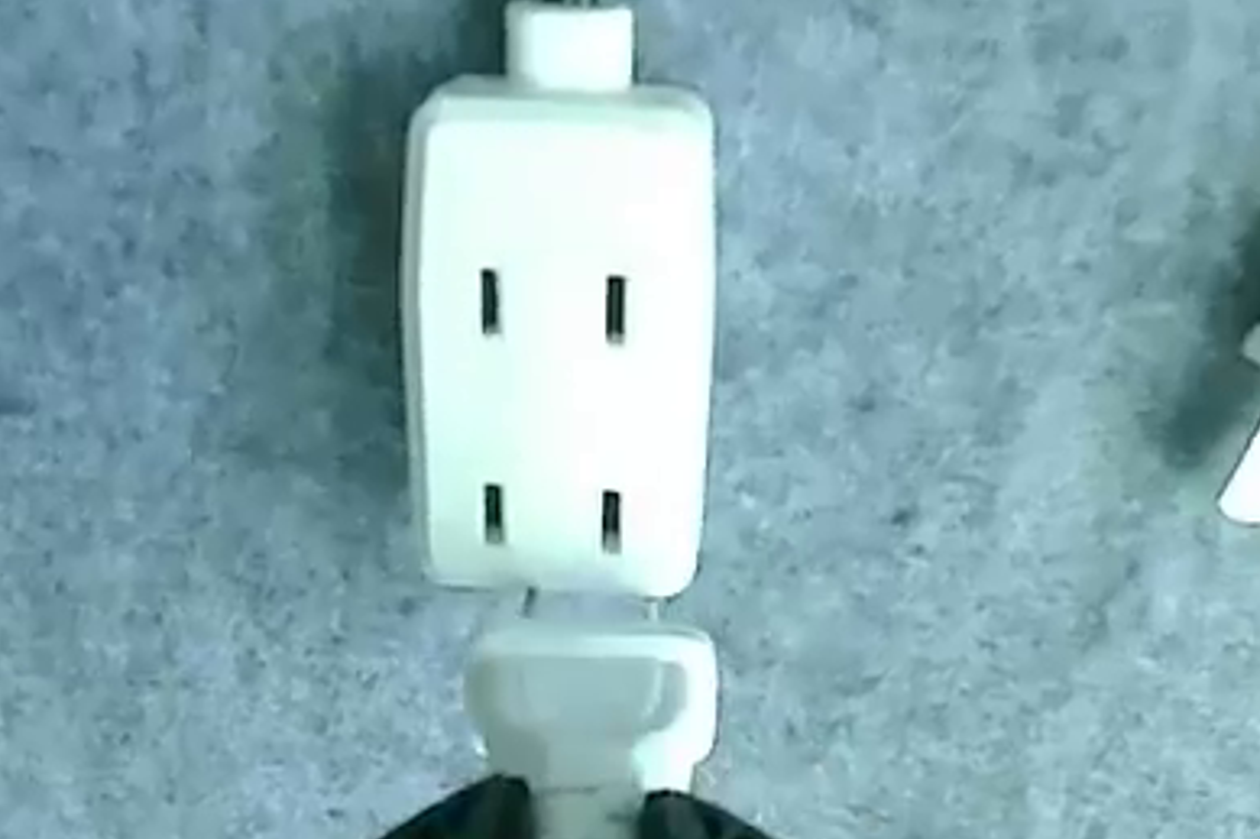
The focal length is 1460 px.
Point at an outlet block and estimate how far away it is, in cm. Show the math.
Pixel: (558, 338)
Edges: (558, 11), (558, 587)
Apparent size = 587 - 11 = 576 px
Real size ≈ 5.6 cm
Depth = focal length · real size / apparent size = 1460 · 5.6 / 576 = 14.2 cm
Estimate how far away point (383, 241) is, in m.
0.16
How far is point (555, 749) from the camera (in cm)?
13.0
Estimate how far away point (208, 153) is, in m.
0.15
